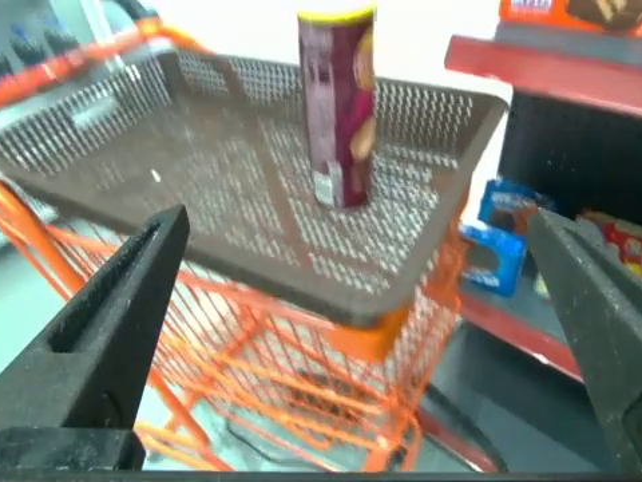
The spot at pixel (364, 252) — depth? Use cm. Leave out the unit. 46.9
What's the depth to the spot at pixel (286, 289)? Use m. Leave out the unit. 0.337
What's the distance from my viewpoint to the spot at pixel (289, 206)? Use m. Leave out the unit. 0.520
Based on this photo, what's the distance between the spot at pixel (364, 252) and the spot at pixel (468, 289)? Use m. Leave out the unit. 0.373
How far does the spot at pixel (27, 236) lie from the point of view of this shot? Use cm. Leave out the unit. 49.1
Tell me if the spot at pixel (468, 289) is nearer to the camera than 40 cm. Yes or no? No.
